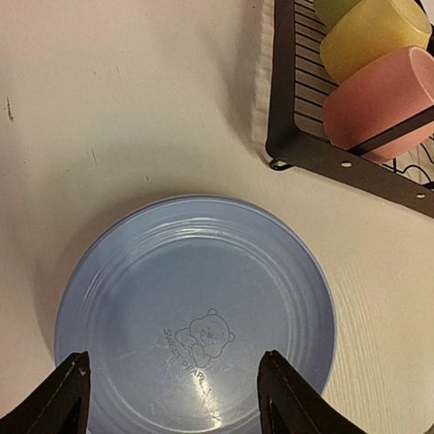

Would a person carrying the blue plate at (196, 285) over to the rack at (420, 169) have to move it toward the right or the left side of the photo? right
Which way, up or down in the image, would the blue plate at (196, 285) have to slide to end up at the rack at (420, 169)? up
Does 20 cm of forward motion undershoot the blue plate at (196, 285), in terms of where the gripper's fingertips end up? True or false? false
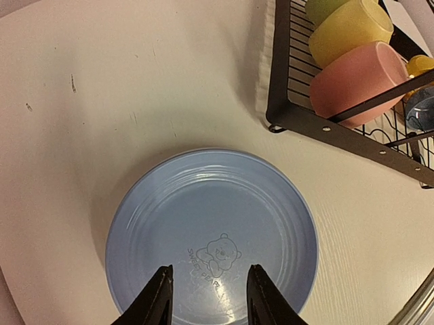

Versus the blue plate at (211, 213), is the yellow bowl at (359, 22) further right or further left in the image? right
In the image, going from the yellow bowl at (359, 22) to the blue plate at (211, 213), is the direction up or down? down
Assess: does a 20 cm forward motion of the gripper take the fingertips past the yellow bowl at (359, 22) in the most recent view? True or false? true
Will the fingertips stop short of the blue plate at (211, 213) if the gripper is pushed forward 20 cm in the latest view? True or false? false
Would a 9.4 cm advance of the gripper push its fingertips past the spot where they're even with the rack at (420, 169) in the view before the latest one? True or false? false
